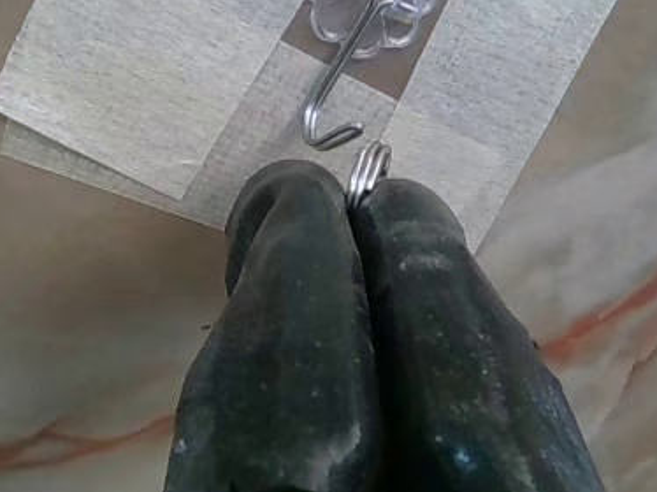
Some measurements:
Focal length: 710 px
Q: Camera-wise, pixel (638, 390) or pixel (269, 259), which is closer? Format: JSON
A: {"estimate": "pixel (269, 259)"}
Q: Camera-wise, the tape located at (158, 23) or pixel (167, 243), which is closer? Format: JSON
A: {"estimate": "tape located at (158, 23)"}
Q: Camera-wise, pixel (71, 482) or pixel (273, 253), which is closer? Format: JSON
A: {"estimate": "pixel (273, 253)"}
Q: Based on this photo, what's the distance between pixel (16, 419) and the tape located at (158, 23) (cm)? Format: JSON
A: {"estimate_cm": 7.6}
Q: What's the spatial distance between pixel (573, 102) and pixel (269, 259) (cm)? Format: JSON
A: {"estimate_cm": 8.4}
